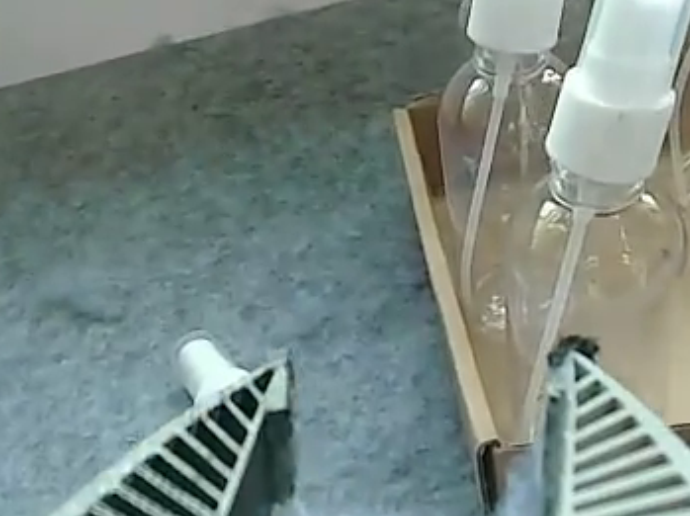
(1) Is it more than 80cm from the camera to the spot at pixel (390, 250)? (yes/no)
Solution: No.
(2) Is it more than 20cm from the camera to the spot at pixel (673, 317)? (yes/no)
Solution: Yes.
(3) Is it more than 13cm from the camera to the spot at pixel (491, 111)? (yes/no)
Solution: Yes.
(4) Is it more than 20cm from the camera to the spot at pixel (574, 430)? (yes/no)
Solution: No.
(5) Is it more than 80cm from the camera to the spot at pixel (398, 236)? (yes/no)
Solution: No.
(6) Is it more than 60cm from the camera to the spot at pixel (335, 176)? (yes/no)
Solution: No.
